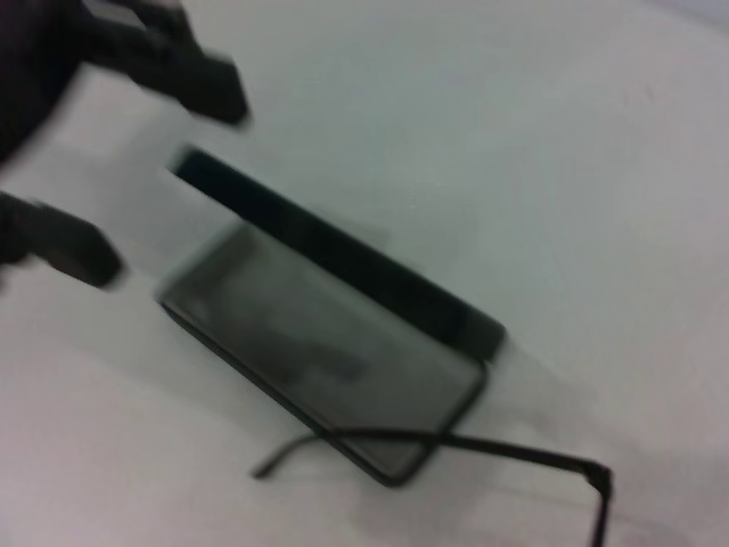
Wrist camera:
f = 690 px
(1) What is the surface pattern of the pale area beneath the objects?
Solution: Plain, with no distinct pattern
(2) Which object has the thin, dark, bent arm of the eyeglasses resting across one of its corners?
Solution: The thin arm lies across a corner of the flat, dark-edged rectangular device that resembles a phone.
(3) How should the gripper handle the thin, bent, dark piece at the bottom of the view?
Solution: It should be grasped gently, without bending or twisting it, since it is slender.
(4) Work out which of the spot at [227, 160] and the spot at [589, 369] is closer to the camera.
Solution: the spot at [589, 369]
